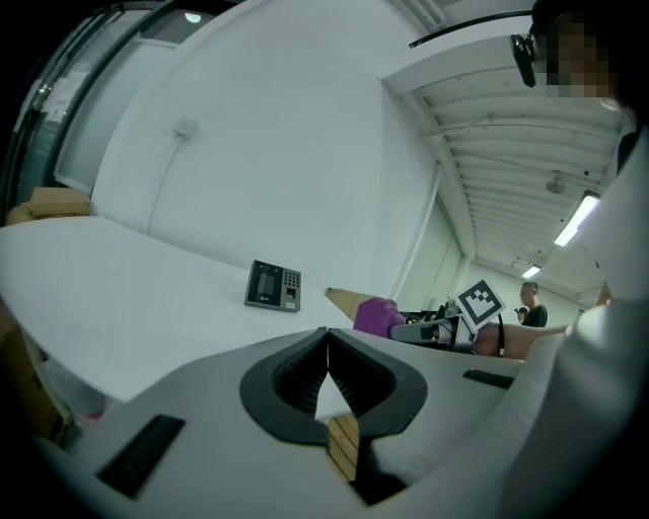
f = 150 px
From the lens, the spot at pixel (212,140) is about 48.3 centimeters away.
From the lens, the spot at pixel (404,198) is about 126.8 centimeters away.
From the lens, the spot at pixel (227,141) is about 51.9 centimeters away.
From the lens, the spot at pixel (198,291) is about 32.0 centimeters away.
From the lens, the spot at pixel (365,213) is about 105.9 centimeters away.
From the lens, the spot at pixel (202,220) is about 56.5 centimeters away.
